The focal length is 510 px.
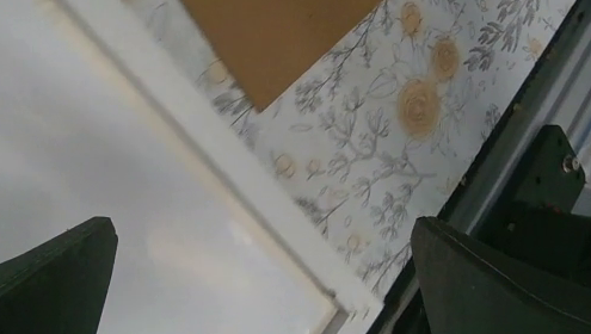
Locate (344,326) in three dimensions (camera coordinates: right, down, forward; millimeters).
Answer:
(25, 85, 275)

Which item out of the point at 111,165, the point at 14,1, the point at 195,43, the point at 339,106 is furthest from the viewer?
the point at 339,106

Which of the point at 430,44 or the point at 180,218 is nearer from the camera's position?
the point at 180,218

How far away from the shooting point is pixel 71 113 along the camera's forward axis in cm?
21.2

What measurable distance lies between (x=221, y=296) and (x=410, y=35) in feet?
0.643

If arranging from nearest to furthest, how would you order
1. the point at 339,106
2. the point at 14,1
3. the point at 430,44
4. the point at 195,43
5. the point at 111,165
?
the point at 14,1 < the point at 111,165 < the point at 195,43 < the point at 339,106 < the point at 430,44

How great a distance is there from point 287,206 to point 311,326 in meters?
0.069

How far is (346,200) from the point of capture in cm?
30.3

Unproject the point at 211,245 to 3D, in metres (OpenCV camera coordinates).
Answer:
(-0.041, 0.038, 0.249)

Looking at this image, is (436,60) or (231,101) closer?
(231,101)

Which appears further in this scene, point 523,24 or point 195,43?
point 523,24

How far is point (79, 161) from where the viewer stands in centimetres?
21.7

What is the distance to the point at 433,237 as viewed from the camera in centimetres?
13.2

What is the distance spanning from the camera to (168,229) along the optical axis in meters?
0.239

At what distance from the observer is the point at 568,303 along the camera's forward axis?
84 mm

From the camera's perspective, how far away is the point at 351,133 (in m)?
0.303

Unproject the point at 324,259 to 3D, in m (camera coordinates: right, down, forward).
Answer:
(0.014, 0.048, 0.267)

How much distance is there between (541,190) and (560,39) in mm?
126

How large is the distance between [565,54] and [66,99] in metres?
0.387

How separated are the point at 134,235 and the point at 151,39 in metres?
0.088

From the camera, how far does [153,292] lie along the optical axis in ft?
0.781

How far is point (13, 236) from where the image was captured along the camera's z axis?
20.5cm

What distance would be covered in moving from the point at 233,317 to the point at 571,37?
36.0 cm
